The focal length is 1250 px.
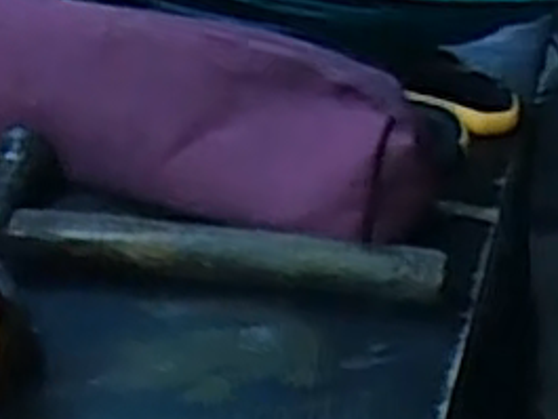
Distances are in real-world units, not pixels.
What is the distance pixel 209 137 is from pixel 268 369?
96 millimetres

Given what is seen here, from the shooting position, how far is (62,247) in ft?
1.549

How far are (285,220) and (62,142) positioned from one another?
0.101 metres

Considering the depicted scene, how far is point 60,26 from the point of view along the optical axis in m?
0.501

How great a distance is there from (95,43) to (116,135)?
1.46 inches

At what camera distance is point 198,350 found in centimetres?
45.4

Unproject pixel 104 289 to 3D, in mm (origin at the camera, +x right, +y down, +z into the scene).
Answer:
(-66, 30, 470)

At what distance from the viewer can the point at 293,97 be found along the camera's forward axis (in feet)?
1.557

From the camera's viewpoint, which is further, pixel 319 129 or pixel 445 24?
pixel 445 24

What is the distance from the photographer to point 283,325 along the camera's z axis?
46.3cm

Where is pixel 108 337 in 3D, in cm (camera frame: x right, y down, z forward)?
(-6.2, 4.7, 45.6)

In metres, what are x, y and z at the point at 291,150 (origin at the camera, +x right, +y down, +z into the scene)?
(0.005, -0.022, 0.479)

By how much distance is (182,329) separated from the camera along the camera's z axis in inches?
18.27

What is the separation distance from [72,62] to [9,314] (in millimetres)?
109

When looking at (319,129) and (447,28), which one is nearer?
(319,129)

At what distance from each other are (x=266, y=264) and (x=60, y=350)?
0.082 meters

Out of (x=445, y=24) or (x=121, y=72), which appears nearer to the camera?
(x=121, y=72)

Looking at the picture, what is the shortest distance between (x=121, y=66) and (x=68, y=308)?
9.8cm

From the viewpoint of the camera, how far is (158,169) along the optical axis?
495 mm

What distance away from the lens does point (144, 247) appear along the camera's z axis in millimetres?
470

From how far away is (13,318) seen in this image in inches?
17.75
